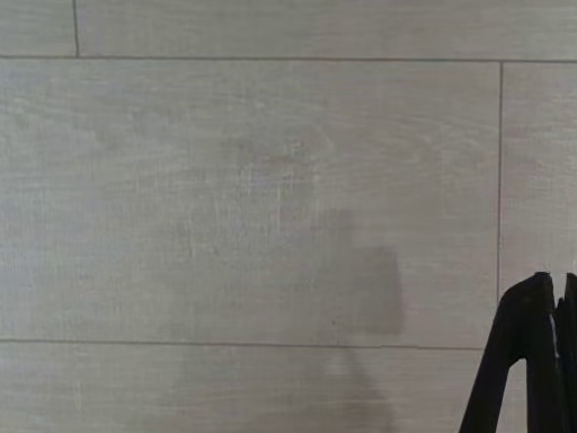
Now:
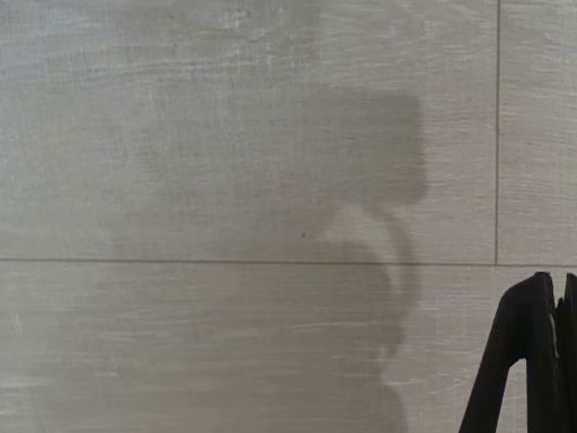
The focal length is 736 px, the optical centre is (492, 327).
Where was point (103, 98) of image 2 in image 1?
[178, 208]
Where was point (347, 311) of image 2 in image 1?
[367, 389]
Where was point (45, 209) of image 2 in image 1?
[118, 298]
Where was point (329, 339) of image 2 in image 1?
[350, 414]
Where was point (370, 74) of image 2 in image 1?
[396, 191]
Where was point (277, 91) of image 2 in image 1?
[320, 204]
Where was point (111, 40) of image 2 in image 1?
[190, 163]
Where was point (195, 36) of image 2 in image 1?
[258, 161]
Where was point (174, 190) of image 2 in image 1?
[228, 282]
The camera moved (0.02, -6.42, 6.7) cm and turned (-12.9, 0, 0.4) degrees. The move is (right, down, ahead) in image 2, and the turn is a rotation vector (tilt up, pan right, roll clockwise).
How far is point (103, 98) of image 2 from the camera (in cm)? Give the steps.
Same point in image 1: (178, 208)
Lens distortion: small
With the camera's turn undone = (178, 208) rotated by (12.9, 0, -0.4) degrees = (156, 31)
Disparity in y = 31 - 98 = -67 px
Pixels from centre = 31 - 327 = -296 px
Depth = (focal length * move down - pixels from centre * move ahead) / disparity = (736 * (-6.42) - (-296) * 6.7) / (-67) = (-4725.12 - (-1983.2)) / (-67) = -2741.92 / (-67) = 40.9 cm
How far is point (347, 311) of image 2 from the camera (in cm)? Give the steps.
Same point in image 1: (367, 389)
Lens distortion: small
With the camera's turn undone = (367, 389) rotated by (12.9, 0, -0.4) degrees = (366, 223)
Disparity in y = 223 - 311 = -88 px
Pixels from centre = 223 - 327 = -104 px
Depth = (focal length * move down - pixels from centre * move ahead) / disparity = (736 * (-6.42) - (-104) * 6.7) / (-88) = (-4725.12 - (-696.8)) / (-88) = -4028.32 / (-88) = 45.8 cm
